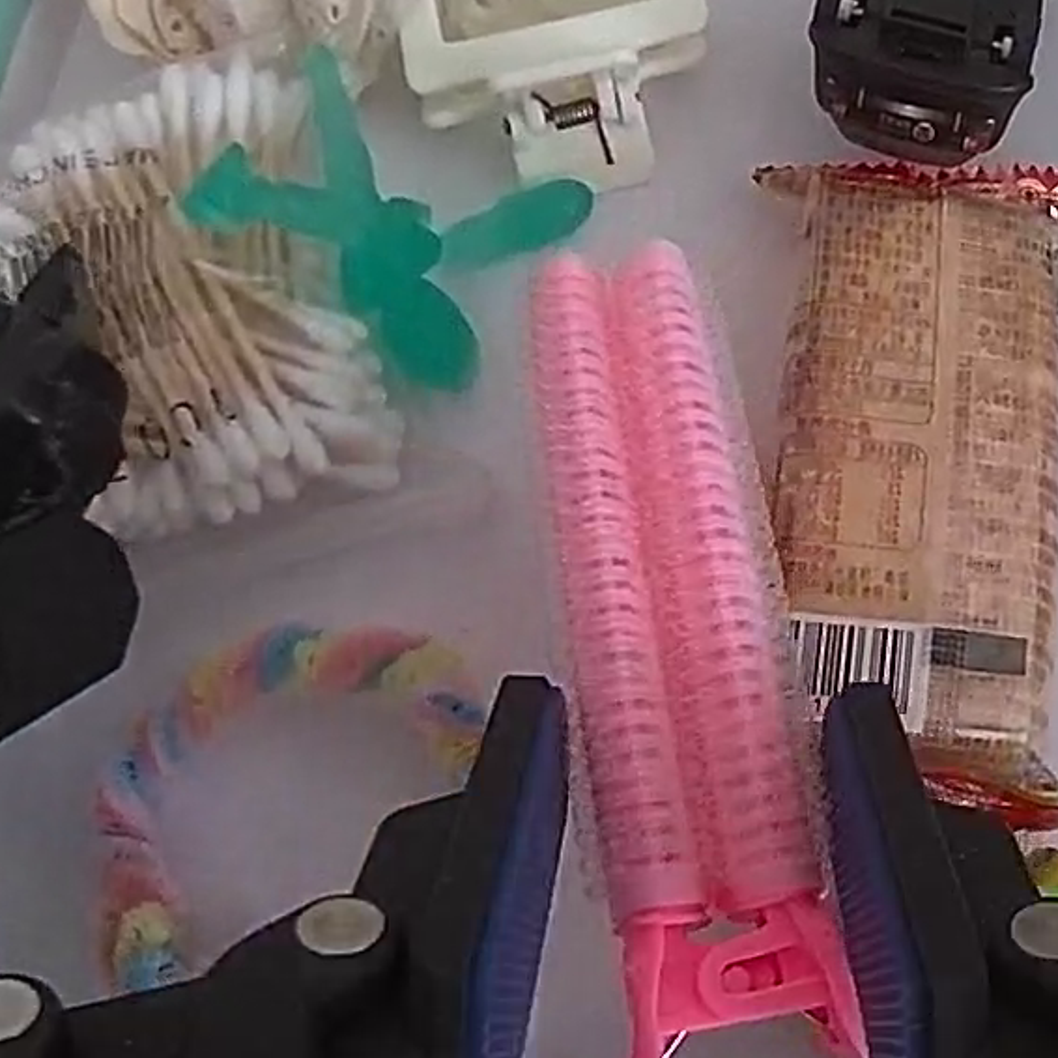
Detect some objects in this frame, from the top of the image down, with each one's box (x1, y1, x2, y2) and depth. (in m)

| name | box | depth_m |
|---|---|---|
| green plastic propeller | [181, 47, 594, 393] | 0.171 |
| colorful braided hair tie | [95, 622, 486, 991] | 0.142 |

